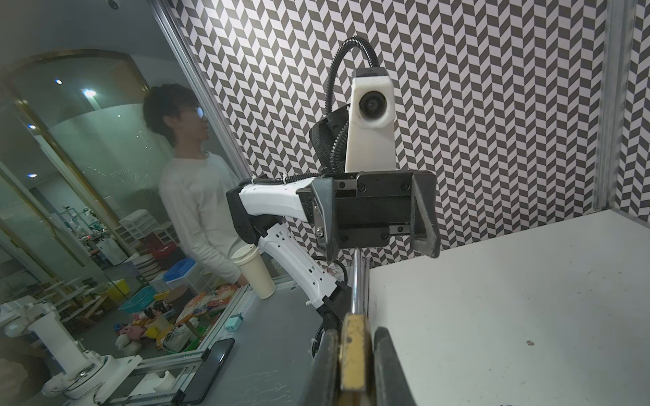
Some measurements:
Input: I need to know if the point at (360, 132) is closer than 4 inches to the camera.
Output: no
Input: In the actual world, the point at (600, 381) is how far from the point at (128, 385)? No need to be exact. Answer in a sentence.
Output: The point at (600, 381) and the point at (128, 385) sit about 47 inches from each other.
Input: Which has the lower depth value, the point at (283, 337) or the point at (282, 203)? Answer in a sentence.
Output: When the point at (283, 337) and the point at (282, 203) are compared by distance to the camera, the closer is the point at (282, 203).
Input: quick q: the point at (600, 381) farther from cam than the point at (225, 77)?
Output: no
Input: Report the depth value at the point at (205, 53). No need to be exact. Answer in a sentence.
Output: Seen from the camera, the point at (205, 53) lies at a depth of 28 inches.
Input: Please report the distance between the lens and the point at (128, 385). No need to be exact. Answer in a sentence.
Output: From the lens, the point at (128, 385) is about 30 inches away.
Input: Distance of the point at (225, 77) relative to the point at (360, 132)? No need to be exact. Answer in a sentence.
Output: The distance separating the point at (360, 132) and the point at (225, 77) is roughly 27 inches.
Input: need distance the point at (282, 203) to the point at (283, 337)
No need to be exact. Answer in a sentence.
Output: The estimated distance from the point at (283, 337) to the point at (282, 203) is 17 inches.
